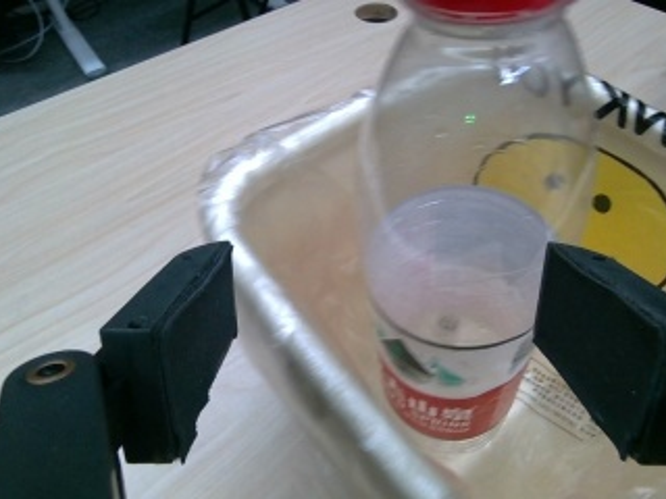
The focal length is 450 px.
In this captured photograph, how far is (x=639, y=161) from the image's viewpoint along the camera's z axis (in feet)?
0.545

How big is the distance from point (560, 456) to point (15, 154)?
46.1 cm

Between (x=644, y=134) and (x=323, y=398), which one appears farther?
(x=644, y=134)

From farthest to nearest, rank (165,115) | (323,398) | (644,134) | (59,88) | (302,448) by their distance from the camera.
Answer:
(59,88), (165,115), (302,448), (644,134), (323,398)

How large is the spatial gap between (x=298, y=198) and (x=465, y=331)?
74 millimetres

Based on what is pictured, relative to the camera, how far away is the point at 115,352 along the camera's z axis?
2.67 inches

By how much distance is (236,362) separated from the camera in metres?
0.269

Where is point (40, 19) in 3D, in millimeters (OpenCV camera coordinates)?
(-1134, -894, 1786)

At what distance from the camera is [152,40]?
5.573ft

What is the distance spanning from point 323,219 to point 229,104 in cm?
28.8

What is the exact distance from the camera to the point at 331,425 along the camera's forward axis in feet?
0.355

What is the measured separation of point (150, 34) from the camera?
1.727 meters

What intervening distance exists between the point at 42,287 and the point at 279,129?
24.0 cm

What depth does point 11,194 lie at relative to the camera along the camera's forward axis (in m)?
0.362

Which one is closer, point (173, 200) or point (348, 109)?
point (348, 109)

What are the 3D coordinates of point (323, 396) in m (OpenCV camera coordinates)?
(-0.002, 0.035, 0.109)

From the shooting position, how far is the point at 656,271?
0.178m

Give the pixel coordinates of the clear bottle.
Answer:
[467,258]
